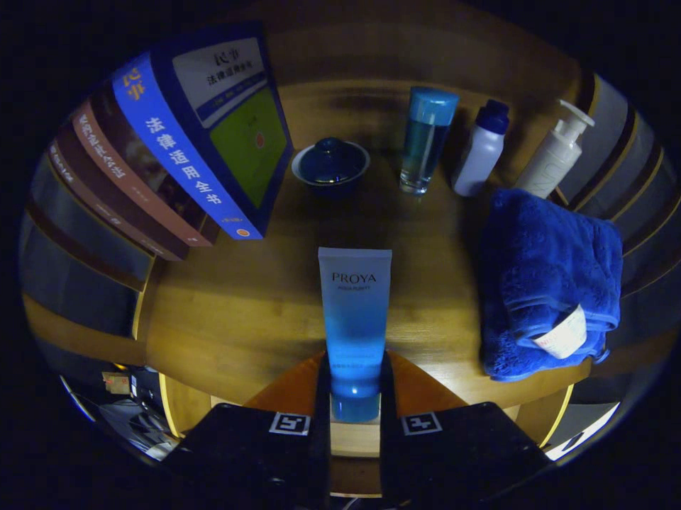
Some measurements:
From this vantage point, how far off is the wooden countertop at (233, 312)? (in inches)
8.0
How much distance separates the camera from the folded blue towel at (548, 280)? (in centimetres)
10.2
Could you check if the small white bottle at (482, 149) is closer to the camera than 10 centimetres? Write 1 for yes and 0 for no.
0
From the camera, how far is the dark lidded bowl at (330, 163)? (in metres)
0.217
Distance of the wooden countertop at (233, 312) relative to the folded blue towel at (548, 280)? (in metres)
0.261
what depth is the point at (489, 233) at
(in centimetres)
16.4
